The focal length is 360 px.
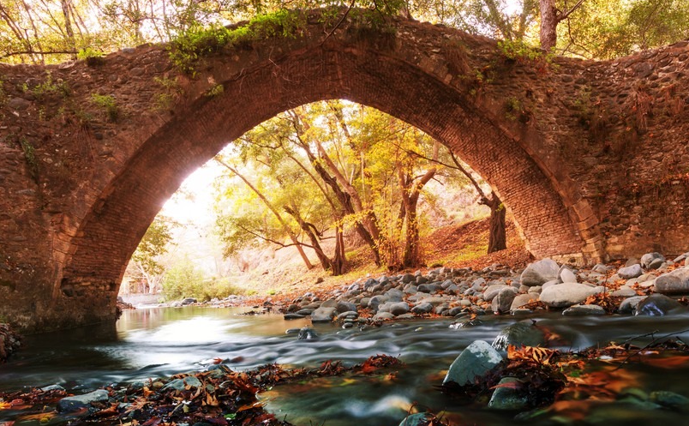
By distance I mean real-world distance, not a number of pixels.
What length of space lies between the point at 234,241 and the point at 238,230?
551mm

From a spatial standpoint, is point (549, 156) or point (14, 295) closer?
point (14, 295)

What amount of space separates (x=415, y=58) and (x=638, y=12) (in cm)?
770

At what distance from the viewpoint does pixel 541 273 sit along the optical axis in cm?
543

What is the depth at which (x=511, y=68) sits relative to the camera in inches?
291

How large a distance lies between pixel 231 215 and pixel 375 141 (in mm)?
8254

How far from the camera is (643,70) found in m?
6.87

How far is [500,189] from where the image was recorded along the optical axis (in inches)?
329

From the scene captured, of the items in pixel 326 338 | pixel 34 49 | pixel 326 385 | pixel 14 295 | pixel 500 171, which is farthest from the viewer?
pixel 34 49

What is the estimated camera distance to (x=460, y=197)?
69.5 ft

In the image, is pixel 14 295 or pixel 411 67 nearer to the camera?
pixel 14 295

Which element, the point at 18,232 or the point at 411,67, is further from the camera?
the point at 411,67

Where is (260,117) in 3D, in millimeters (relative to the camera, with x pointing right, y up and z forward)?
(-1938, 2199, 8405)

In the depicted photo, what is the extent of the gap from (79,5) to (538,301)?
1459 cm

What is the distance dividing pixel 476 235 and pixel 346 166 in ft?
20.4

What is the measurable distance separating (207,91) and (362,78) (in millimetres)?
3219

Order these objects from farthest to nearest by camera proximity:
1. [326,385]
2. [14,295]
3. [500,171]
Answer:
[500,171] → [14,295] → [326,385]

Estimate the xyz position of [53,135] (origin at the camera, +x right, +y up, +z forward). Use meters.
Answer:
(-4.98, 1.32, 6.33)

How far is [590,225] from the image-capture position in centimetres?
706

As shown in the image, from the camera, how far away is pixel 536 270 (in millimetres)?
5480

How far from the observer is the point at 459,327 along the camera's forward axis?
147 inches

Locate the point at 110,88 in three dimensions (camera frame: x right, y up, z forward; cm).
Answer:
(-425, 226, 667)

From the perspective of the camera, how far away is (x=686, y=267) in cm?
402
